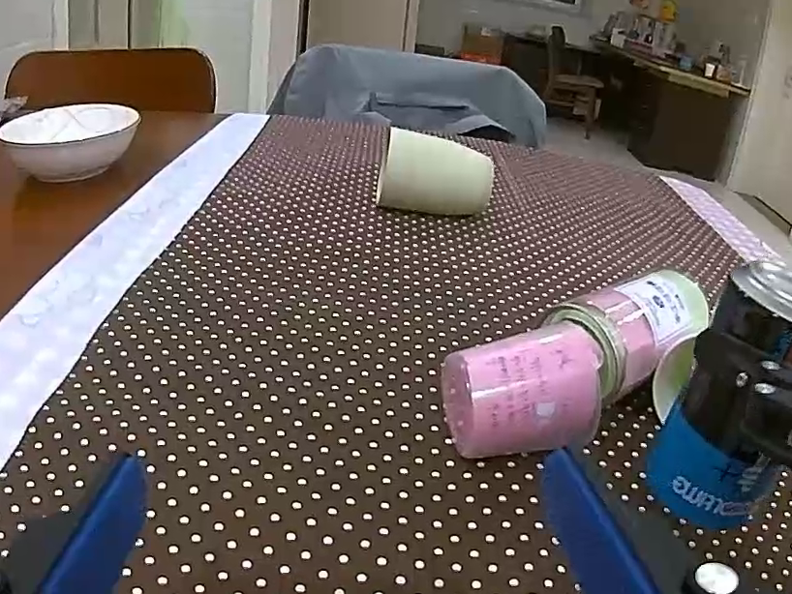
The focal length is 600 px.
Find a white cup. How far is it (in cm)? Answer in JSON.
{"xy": [425, 173], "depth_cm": 54.3}
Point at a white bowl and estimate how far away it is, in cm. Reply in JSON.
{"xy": [92, 142], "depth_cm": 57.0}
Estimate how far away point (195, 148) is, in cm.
70.3
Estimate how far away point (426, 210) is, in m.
0.57
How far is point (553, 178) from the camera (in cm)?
73.7
